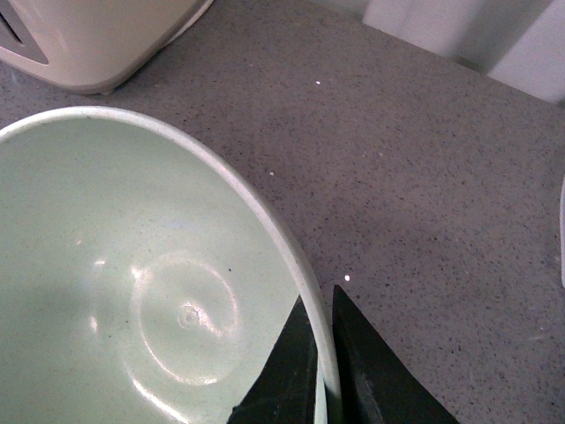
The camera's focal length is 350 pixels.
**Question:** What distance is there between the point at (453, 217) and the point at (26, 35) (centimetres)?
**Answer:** 36.8 centimeters.

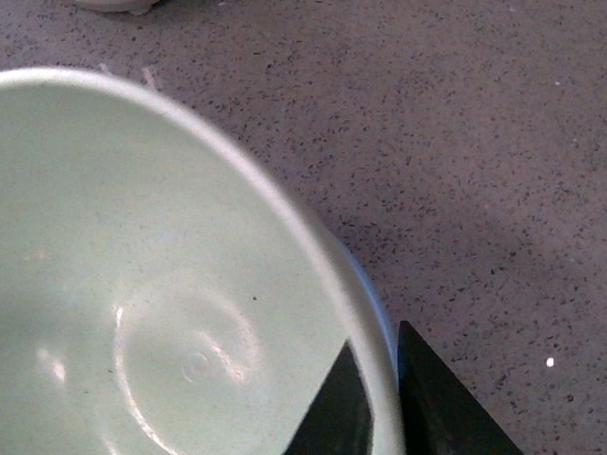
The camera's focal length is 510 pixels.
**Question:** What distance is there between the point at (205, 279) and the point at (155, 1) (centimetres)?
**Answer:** 20.4 centimeters.

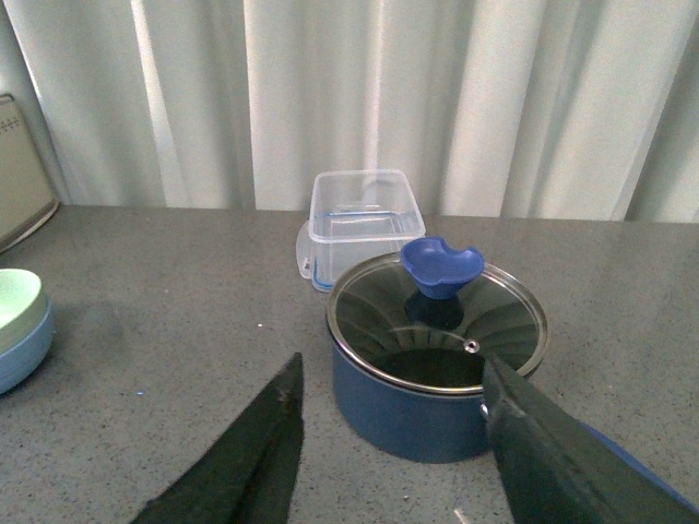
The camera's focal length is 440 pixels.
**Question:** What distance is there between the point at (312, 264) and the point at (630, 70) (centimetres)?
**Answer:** 49.9 centimeters.

